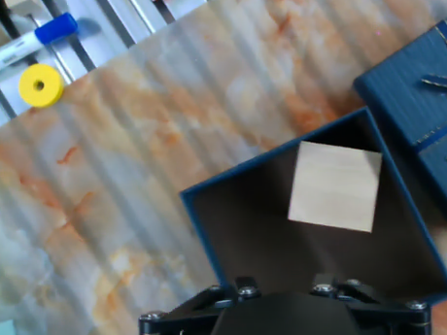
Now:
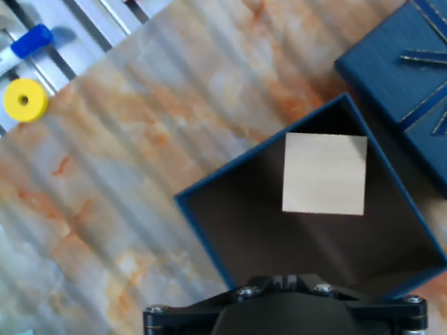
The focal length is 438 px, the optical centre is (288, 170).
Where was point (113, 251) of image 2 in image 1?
[107, 247]
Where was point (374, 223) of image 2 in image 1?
[380, 243]
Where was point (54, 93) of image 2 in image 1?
[71, 82]
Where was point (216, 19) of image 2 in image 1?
[241, 27]
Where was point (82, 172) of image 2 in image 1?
[87, 163]
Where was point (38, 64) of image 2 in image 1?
[59, 52]
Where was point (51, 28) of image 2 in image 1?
[76, 19]
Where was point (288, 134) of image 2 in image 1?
[302, 142]
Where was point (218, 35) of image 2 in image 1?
[241, 42]
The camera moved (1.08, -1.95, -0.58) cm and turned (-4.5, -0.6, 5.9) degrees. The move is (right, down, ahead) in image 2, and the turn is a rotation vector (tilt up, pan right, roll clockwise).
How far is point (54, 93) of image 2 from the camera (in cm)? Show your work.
In image 1: (71, 82)
Lens distortion: small
Corrected for the turn = (71, 82) rotated by (4.5, 0.6, -5.9) degrees = (63, 69)
Parallax in y = 69 − 93 = -24 px
Pixels from centre = 69 − 170 = -101 px
Depth = (focal length × move down − pixels from centre × move ahead) / parallax = (438 × (-1.95) − (-101) × (-0.58)) / (-24) = (-854.1 − 58.58) / (-24) = -912.68 / (-24) = 38.0 cm
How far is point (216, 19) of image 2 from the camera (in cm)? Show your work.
In image 1: (241, 27)
Lens distortion: small
Corrected for the turn = (241, 27) rotated by (4.5, 0.6, -5.9) degrees = (228, -6)
Parallax in y = -6 − 19 = -25 px
Pixels from centre = -6 − 170 = -176 px
Depth = (focal length × move down − pixels from centre × move ahead) / parallax = (438 × (-1.95) − (-176) × (-0.58)) / (-25) = (-854.1 − 102.08) / (-25) = -956.18 / (-25) = 38.2 cm
